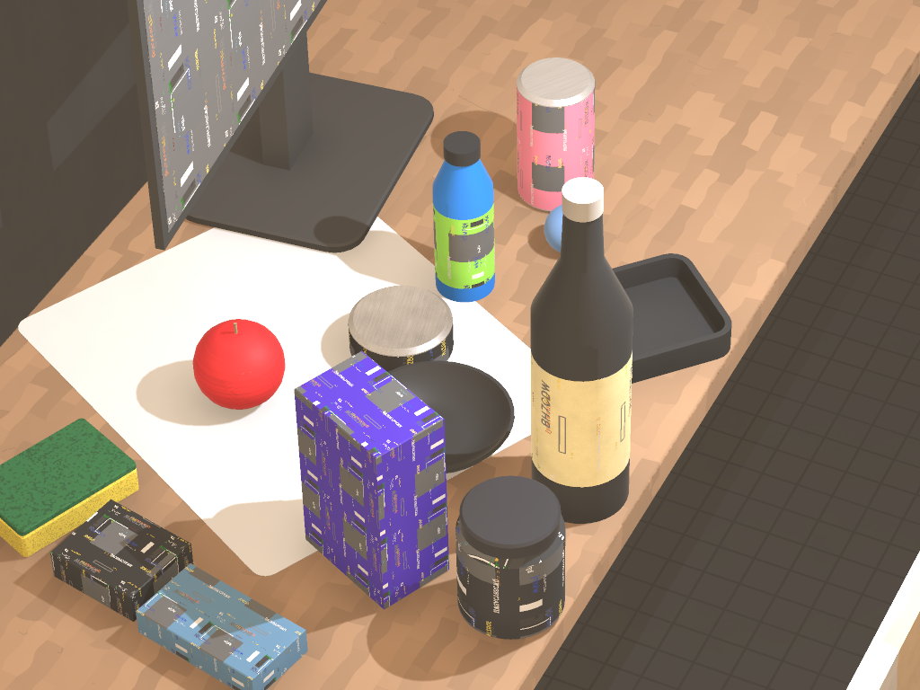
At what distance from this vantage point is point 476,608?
226.0cm

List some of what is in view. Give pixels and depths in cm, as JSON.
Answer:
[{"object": "bottle", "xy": [464, 221], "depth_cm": 249.5}, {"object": "sponge", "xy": [61, 485], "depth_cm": 236.3}]

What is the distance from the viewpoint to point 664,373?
8.153 feet

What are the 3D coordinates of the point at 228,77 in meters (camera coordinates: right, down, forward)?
(-0.185, -0.213, 2.450)

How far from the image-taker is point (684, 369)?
8.168 feet

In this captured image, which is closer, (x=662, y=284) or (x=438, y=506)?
(x=438, y=506)

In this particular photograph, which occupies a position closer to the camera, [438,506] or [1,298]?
[438,506]

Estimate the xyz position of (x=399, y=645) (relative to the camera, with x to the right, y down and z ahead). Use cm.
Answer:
(-4.5, 22.3, 227.5)

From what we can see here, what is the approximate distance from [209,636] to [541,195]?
565 millimetres

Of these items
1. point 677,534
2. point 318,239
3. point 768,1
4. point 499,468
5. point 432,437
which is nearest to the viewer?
point 432,437

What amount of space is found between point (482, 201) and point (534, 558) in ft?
1.254

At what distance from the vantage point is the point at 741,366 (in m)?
3.821

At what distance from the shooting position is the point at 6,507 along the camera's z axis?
2347mm

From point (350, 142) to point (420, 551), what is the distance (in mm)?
530

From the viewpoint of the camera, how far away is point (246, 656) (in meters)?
2.237

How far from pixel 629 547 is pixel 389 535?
1.367m

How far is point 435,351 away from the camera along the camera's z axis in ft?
8.116

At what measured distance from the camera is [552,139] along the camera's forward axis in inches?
101.58
